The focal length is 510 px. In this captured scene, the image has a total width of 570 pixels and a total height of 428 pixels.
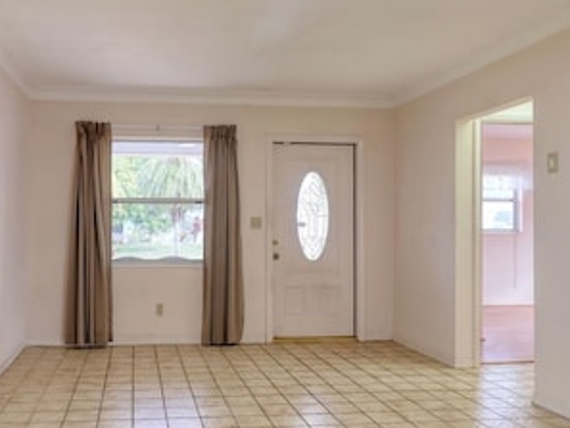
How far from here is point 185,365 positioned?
4.07 meters

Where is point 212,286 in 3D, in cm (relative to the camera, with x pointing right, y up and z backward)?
(-73, -70, -480)

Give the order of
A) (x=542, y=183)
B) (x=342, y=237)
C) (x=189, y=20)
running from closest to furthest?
(x=189, y=20)
(x=542, y=183)
(x=342, y=237)

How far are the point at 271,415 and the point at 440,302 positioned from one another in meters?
2.13

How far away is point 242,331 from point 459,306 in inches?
73.5

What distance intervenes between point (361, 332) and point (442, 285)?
106 cm

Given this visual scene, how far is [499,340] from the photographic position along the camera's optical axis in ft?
18.5

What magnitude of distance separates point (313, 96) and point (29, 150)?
2.77 m

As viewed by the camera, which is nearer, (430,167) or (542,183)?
(542,183)

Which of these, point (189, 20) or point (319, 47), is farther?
point (319, 47)

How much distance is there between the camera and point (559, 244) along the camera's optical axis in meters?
3.51

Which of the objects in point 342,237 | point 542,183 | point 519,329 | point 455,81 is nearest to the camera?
point 542,183

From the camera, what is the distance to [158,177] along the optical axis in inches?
191

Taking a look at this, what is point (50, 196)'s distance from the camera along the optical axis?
175 inches

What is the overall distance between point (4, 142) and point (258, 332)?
2889 millimetres

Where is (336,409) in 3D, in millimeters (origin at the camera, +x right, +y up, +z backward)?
(285, -1217, -3264)

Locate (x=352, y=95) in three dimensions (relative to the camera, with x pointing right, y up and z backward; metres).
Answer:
(0.58, 1.14, -5.19)

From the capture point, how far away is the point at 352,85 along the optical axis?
192 inches

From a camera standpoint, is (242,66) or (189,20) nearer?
(189,20)

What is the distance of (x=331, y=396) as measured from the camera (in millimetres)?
3512

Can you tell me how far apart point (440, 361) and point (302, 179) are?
2.05 metres

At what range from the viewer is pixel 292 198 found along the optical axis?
17.1 ft

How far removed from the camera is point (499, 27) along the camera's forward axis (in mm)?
3610
